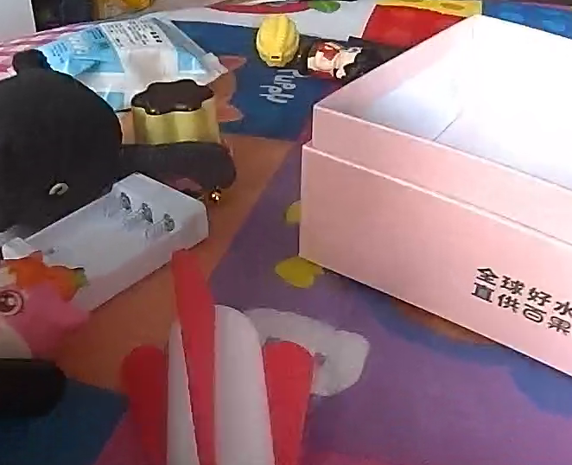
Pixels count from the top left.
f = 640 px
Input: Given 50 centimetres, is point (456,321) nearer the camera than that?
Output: Yes
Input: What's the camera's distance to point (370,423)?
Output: 19.8 centimetres.
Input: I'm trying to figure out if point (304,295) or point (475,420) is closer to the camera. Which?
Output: The closer one is point (475,420).
